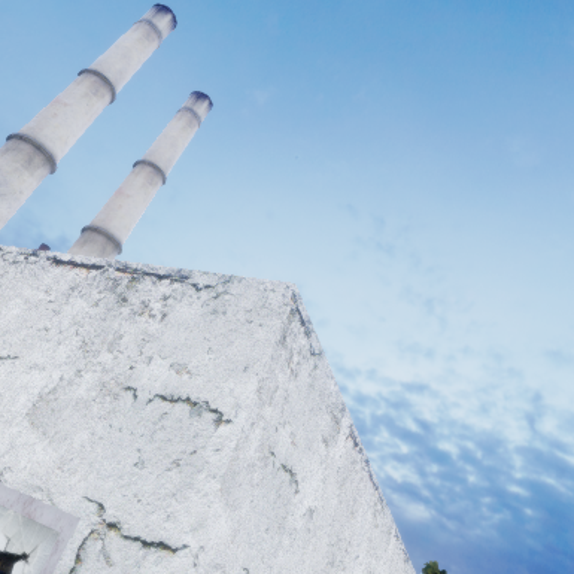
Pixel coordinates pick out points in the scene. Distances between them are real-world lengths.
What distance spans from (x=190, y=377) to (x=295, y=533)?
2.81 m

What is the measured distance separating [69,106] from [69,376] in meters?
23.7

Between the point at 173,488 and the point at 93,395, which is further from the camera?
the point at 93,395

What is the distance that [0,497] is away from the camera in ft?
16.5

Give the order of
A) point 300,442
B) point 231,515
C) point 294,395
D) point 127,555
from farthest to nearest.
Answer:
point 300,442 → point 294,395 → point 231,515 → point 127,555

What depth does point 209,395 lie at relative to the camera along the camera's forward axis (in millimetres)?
5040

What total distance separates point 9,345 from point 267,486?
366cm

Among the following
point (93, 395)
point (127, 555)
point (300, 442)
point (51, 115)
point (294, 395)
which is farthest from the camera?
point (51, 115)

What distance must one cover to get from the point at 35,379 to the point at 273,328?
2899 millimetres

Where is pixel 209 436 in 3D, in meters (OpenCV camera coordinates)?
(-0.75, 1.38, 4.79)

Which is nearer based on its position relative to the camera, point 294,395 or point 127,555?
point 127,555

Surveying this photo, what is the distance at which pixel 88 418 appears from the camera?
17.2ft

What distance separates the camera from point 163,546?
435cm

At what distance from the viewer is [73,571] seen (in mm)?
4426

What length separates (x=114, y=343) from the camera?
5.75 metres

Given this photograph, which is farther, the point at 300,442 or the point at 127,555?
the point at 300,442

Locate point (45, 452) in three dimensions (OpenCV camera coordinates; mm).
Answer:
(-2486, 1656, 5156)

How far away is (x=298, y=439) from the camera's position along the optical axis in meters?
6.31

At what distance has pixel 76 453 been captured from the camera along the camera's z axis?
506 cm

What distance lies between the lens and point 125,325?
586 centimetres

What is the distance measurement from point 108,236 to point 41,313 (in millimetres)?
23699

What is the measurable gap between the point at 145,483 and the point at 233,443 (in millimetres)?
882

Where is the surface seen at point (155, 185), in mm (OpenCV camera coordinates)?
(-8968, -6975, 31649)
